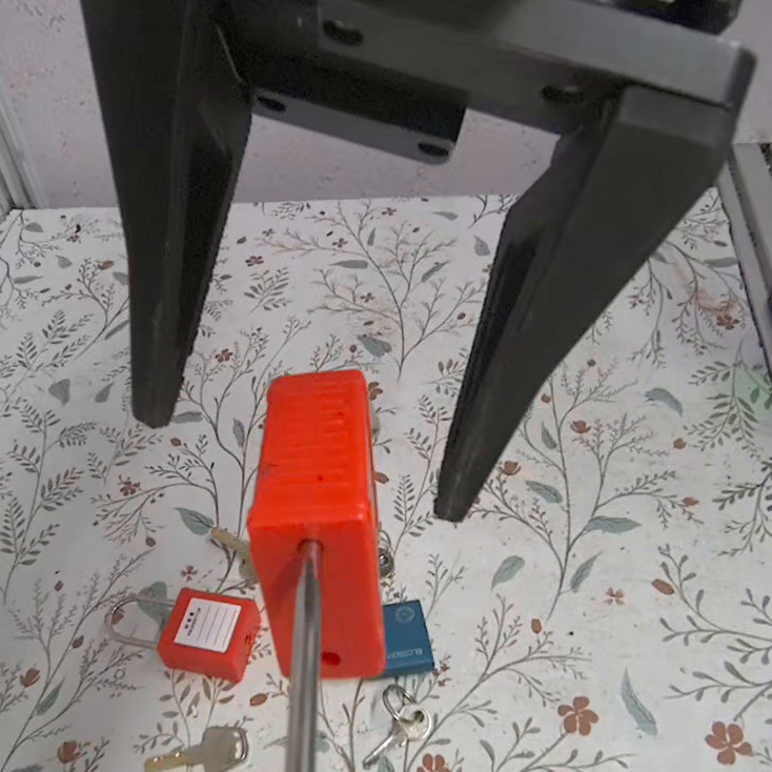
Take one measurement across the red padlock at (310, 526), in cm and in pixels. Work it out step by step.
Real size ≈ 2.1 cm
Edge pixels: (247, 530), (375, 522)
Apparent size = √((375 − 247)² + (530 − 522)²) = 128 px
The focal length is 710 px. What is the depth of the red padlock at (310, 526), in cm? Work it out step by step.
Distance from the camera = focal length × real size / apparent size = 710 × 2.1 / 128 = 11.6 cm
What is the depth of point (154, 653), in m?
0.399
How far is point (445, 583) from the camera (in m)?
0.396
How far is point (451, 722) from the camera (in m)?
0.346
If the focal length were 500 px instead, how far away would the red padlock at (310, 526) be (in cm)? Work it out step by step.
Distance from the camera = focal length × real size / apparent size = 500 × 2.1 / 128 = 8.2 cm
